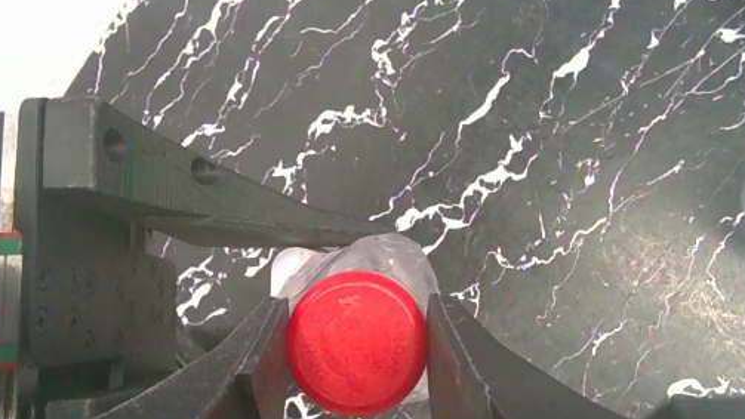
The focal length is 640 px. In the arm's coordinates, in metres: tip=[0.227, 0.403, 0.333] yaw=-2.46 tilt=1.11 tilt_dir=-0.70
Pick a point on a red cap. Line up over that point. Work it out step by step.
Red cap: at (356, 347)
Spot straight below the gripper: (360, 309)
Offset right in the image ≈ 0.003 m
Offset up in the image ≈ -0.009 m
Image right, in the arm's axes = (cos(yaw), sin(yaw)) = (cos(-2.46), sin(-2.46)) = (-0.777, -0.630)
Image up, in the arm's axes = (-sin(yaw), cos(yaw)) = (0.630, -0.777)
Move = offset right * image right + offset up * image up = 0.003 * (-0.777, -0.630) + (-0.009) * (0.630, -0.777) = (-0.008, 0.005) m
New position = tip + move = (0.227, 0.403) + (-0.008, 0.005) = (0.219, 0.408) m
Distance to move = sqrt((-0.008)^2 + 0.005^2) = 0.009 m
Already lined up (within 0.02 m)? 0.009 < 0.02, so yes
